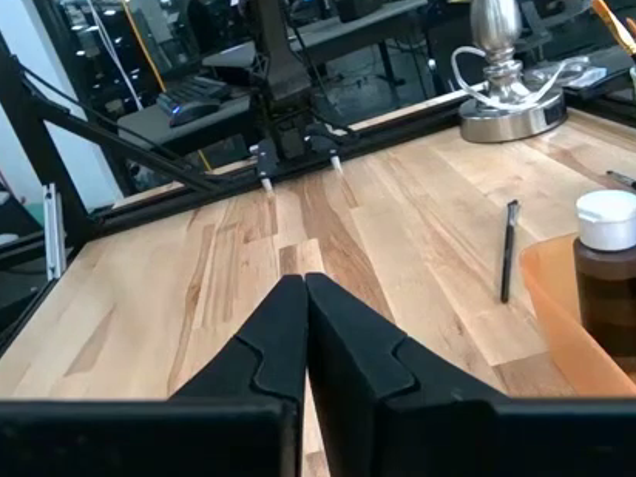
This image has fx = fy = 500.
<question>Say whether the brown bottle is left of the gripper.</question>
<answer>No</answer>
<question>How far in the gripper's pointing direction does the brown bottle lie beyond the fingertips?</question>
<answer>Around 12.8 centimeters to go.</answer>
